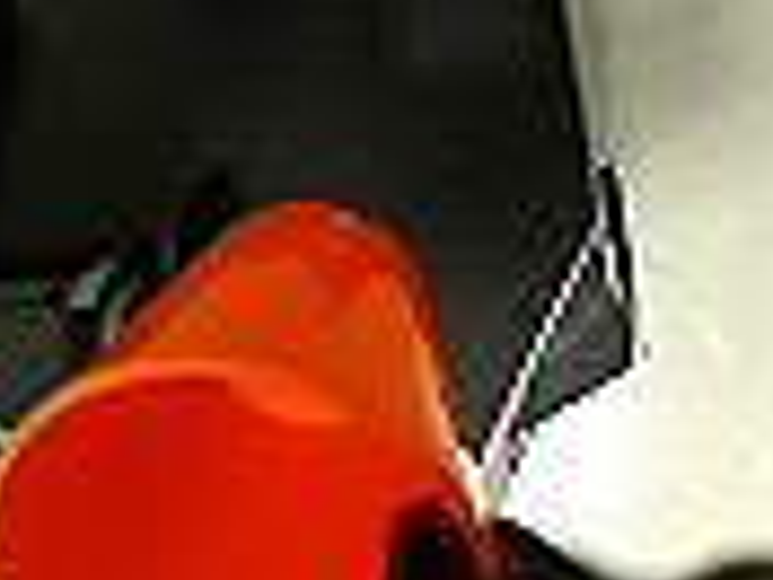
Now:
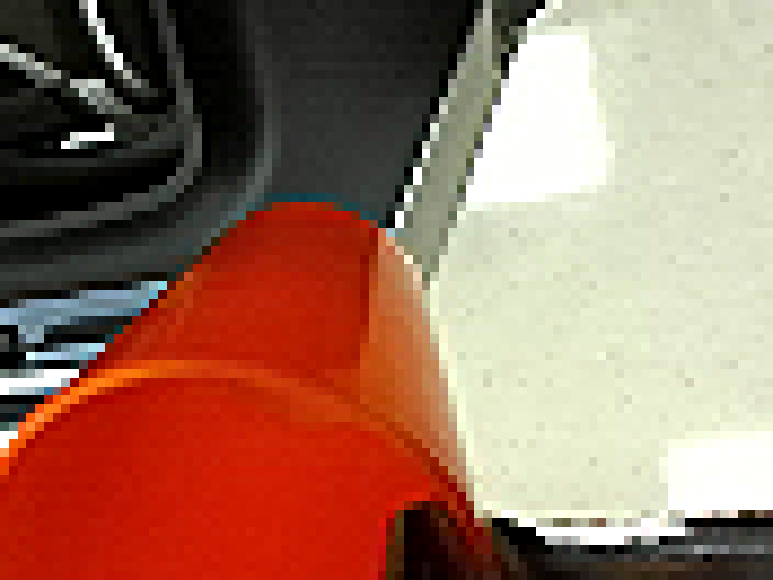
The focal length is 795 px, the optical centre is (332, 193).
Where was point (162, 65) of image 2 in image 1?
hidden
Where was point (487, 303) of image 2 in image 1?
out of view
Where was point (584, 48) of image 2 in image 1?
[595, 432]
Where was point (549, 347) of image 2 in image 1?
out of view
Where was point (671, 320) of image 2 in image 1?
out of view
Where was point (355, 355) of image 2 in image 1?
on the gripper
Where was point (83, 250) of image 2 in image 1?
out of view
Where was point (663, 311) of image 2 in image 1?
out of view
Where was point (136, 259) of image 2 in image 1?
out of view
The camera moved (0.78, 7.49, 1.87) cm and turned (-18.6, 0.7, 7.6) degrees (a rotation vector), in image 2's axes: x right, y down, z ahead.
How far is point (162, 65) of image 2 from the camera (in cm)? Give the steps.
In image 1: hidden, so can't triangulate
Depth by eye ≈ 41.2 cm
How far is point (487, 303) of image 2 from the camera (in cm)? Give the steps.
In image 1: out of view, so can't triangulate
Depth by eye ≈ 77.8 cm
